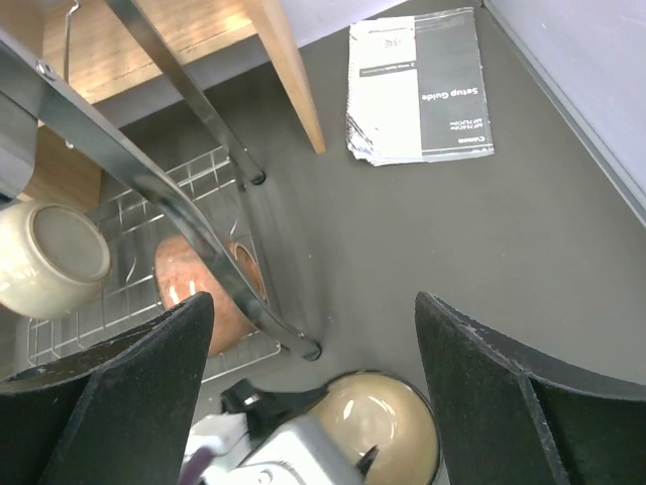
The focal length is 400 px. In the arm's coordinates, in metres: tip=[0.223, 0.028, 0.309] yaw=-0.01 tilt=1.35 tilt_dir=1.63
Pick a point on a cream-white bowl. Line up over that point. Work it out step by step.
Cream-white bowl: at (55, 255)
Spot straight below the gripper: (398, 388)
Error right in the image ≈ -0.346 m
Error up in the image ≈ 0.136 m
Image right, in the arm's axes = (cos(yaw), sin(yaw)) = (cos(-0.01), sin(-0.01)) = (1.000, -0.010)
Image up, in the arm's axes = (-sin(yaw), cos(yaw)) = (0.010, 1.000)
Move = error right × image right + error up × image up = -0.346 × (1.000, -0.010) + 0.136 × (0.010, 1.000) = (-0.345, 0.139) m
Goal = tip + move = (0.223, 0.028) + (-0.345, 0.139) = (-0.122, 0.167) m
Length of the move = √((-0.345)² + 0.139²) = 0.372 m
Lined up to begin with (within 0.02 m)? 0.372 ≥ 0.02, so no
